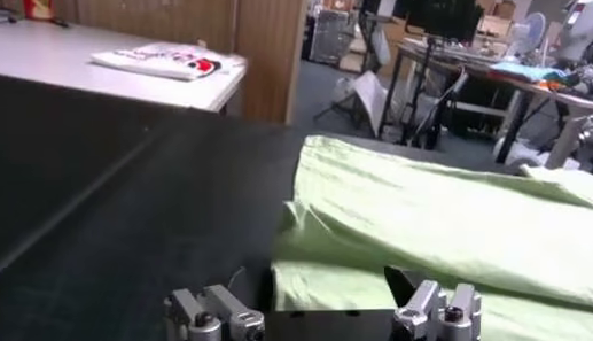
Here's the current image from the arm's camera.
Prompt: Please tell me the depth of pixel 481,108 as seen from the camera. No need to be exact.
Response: 378 centimeters.

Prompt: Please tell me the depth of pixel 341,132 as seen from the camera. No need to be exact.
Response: 320 centimeters.

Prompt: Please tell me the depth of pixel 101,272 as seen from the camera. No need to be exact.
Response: 24 centimeters.

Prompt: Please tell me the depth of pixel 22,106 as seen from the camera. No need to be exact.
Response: 48 centimeters.

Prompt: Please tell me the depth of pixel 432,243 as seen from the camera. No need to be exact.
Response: 32 centimeters.

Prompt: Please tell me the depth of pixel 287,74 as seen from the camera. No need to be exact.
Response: 100 centimeters.

